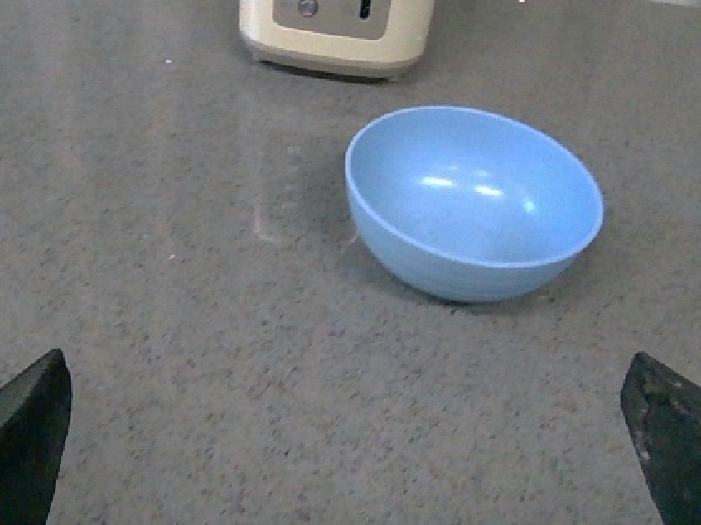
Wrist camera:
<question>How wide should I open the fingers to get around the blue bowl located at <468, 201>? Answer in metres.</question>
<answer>0.130</answer>
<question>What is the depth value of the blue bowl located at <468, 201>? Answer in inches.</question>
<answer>15.9</answer>
